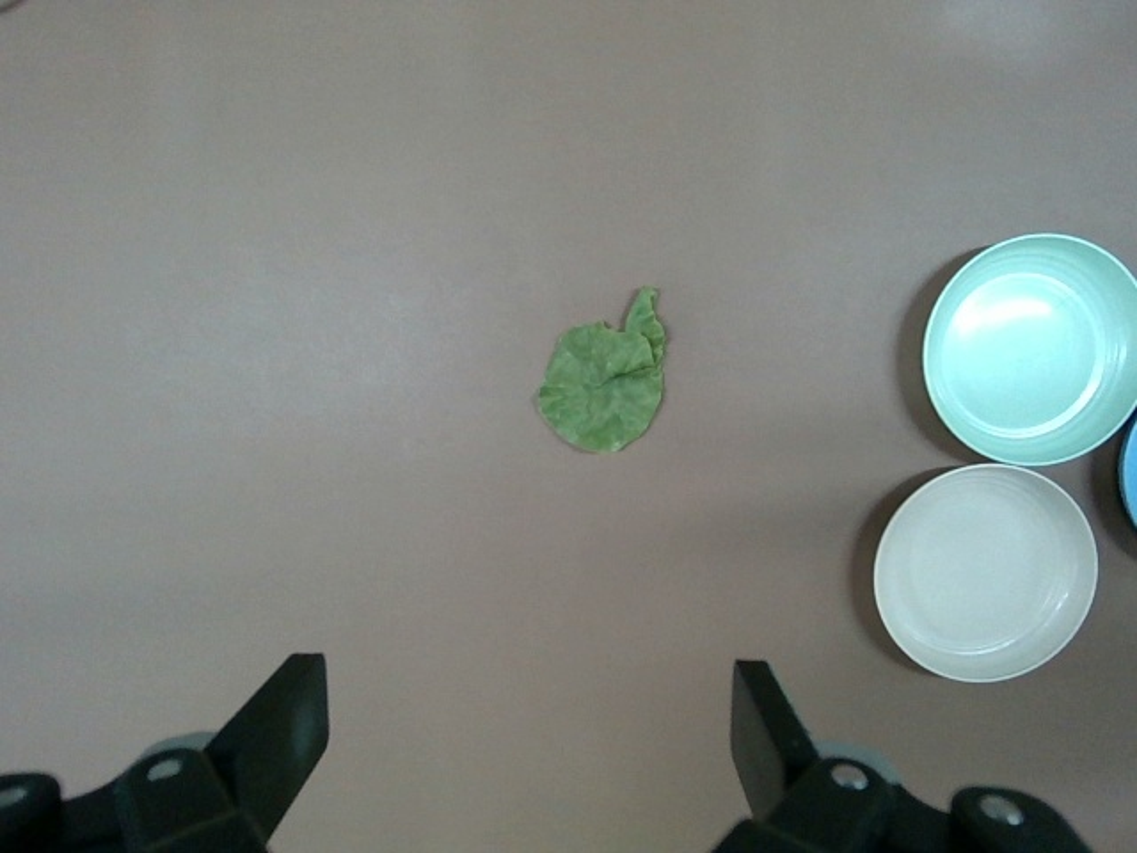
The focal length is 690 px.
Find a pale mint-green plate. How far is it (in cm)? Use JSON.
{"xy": [1031, 347], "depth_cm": 60.6}
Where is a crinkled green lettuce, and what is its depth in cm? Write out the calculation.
Location: (606, 382)
Edges: (602, 322), (602, 452)
Apparent size = 452 − 322 = 130 px
Actual size ≈ 11.4 cm
Depth = focal length × actual size ÷ apparent size = 690 × 11.4 ÷ 130 = 60.5 cm
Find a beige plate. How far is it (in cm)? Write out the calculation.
Location: (986, 571)
Edges: (873, 573), (1097, 573)
Apparent size = 1097 − 873 = 224 px
Actual size ≈ 19.7 cm
Depth = focal length × actual size ÷ apparent size = 690 × 19.7 ÷ 224 = 60.7 cm
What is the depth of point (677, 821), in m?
0.647
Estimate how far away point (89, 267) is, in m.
0.603
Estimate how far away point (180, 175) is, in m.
0.597
